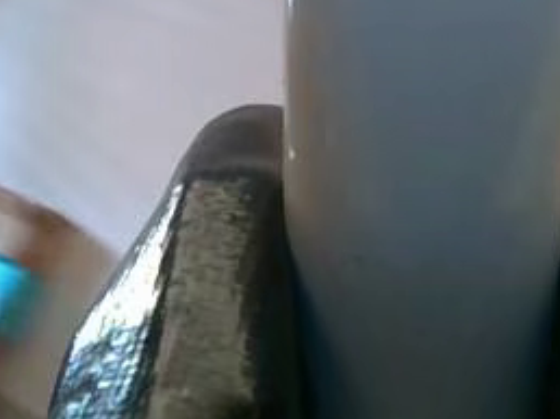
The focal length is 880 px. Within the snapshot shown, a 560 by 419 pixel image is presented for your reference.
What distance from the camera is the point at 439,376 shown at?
6.7 centimetres

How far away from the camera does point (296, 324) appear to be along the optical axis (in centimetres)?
6.8

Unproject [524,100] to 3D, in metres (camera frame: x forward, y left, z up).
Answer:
(0.059, -0.016, 0.007)

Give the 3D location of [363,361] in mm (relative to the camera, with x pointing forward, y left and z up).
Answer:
(68, -6, -11)

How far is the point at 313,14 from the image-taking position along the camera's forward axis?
0.06 metres

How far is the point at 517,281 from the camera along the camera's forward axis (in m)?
0.06

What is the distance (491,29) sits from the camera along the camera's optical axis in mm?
58

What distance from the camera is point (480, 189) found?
0.06m

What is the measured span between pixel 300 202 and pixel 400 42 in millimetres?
14

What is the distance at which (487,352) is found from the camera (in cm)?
6.6

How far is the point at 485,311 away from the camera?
0.07 meters

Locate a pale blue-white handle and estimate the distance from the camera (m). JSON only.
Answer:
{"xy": [456, 59], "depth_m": 0.058}
